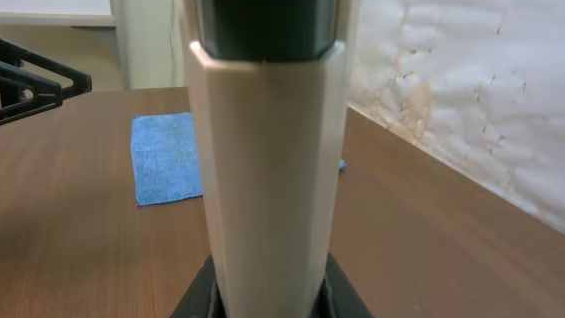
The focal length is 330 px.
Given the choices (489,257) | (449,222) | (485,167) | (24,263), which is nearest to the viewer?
(24,263)

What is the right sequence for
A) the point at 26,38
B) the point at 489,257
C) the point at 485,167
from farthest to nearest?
the point at 26,38
the point at 485,167
the point at 489,257

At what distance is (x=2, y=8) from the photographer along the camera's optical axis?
1.029 m

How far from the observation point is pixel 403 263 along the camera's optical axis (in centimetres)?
35.6

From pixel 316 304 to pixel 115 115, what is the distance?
0.683 m

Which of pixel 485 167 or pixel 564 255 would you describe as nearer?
pixel 564 255

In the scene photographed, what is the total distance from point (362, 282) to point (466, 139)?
0.338 meters

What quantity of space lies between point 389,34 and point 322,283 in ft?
2.209

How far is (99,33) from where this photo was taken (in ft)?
4.016

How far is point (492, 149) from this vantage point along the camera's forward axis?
0.502 meters

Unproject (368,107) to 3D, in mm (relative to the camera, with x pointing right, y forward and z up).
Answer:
(192, 743, 115)

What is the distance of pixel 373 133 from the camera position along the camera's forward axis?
667 mm

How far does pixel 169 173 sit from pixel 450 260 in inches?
14.79

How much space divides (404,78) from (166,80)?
3.433ft

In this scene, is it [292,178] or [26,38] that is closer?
[292,178]

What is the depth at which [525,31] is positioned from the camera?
44.8 centimetres

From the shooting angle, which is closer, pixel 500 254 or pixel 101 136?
pixel 500 254

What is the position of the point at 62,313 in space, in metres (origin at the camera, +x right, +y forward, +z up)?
(-0.186, 0.268, -0.131)

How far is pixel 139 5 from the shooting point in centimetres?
120.4

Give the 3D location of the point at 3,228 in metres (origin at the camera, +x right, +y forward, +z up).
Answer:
(-0.310, 0.349, -0.077)

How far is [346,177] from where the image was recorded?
1.660ft

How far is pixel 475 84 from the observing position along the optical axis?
51.6 cm

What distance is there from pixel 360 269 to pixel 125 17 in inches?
50.06
